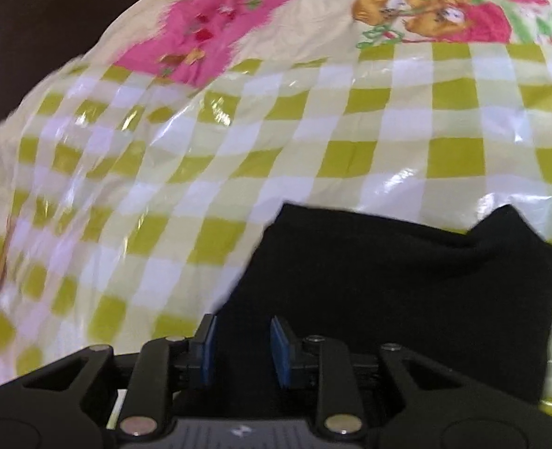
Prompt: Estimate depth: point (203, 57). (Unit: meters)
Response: 0.679 meters

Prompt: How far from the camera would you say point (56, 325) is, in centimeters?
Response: 38.7 centimeters

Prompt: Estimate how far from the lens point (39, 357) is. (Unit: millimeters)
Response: 358 millimeters

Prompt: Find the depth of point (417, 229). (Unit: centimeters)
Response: 19.2 centimeters

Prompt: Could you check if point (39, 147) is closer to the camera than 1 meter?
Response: yep

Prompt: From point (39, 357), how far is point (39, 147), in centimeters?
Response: 42.3 centimeters

